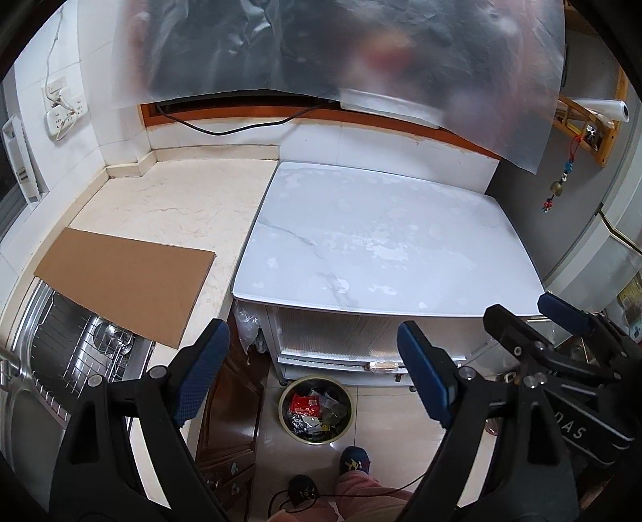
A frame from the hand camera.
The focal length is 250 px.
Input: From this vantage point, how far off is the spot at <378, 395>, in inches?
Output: Approx. 36.8 inches.
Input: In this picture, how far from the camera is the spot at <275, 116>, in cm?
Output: Approx. 56.4 centimetres.
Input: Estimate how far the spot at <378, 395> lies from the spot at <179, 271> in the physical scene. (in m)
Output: Approx. 0.955 metres.
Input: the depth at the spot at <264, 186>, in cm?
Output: Approx. 59.6 centimetres.
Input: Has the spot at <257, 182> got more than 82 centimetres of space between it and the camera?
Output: Nope.
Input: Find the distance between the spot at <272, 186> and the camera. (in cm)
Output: Approx. 60.2 centimetres.
